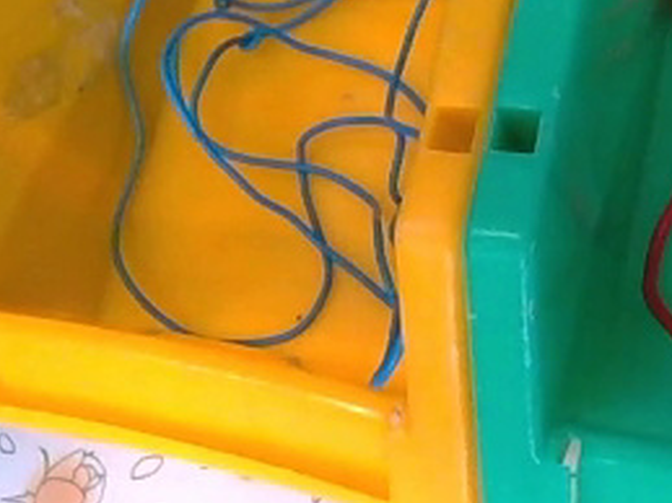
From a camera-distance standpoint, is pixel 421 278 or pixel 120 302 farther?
pixel 120 302

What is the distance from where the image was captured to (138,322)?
24.6 centimetres

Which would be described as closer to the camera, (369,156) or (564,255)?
(564,255)

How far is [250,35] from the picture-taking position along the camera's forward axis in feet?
0.83

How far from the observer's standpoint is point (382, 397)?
0.17m

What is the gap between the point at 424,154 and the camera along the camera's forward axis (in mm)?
149

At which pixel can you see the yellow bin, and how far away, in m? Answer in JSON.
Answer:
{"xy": [206, 369], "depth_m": 0.185}

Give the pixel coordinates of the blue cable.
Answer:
[302, 159]

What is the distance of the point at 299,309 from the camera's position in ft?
0.75

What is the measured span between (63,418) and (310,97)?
0.09 metres

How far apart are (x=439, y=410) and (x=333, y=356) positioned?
65mm

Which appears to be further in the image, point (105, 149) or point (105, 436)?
point (105, 149)

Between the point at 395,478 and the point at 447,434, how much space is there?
0.02 metres

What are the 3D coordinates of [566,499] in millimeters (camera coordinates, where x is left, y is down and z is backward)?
(-37, 39, -160)

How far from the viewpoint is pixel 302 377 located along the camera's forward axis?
178 mm

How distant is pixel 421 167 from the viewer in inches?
5.84

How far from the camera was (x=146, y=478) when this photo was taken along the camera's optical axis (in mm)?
236

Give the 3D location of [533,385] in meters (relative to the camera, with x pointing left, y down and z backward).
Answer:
(-0.030, 0.020, -0.152)

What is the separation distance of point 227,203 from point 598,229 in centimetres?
10.0
